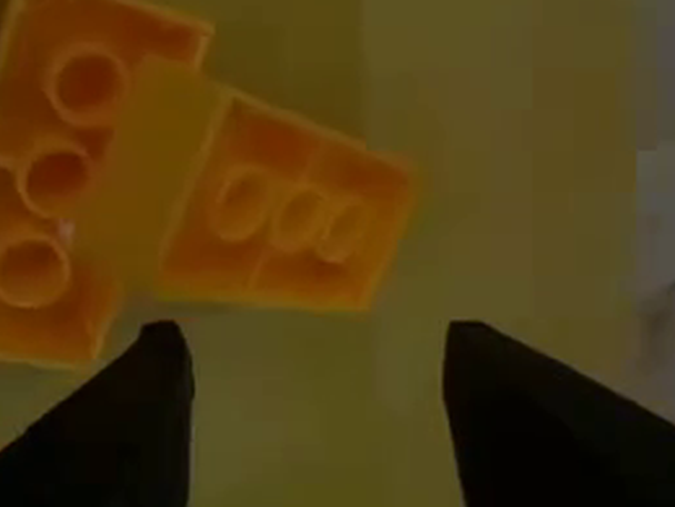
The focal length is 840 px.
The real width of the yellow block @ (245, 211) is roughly 3.3 cm.
